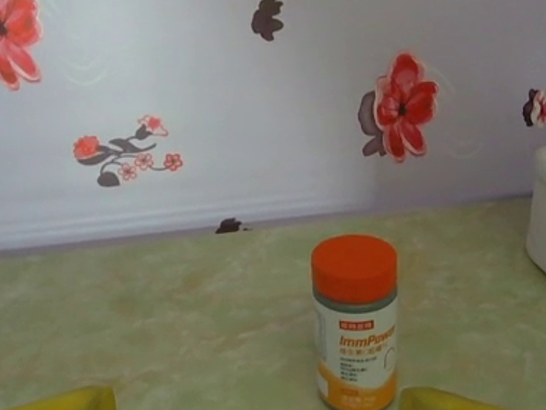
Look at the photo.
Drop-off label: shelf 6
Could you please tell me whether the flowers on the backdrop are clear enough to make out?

Yes, the flowers are clear enough to make out, though the image is a little soft.

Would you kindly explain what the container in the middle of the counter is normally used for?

It is normally used for storing supplements such as vitamins.

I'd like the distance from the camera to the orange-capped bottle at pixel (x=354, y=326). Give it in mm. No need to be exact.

From the lens, the orange-capped bottle at pixel (x=354, y=326) is about 333 millimeters away.

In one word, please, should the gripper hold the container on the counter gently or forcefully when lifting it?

Gently

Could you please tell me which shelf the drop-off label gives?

Shelf 6

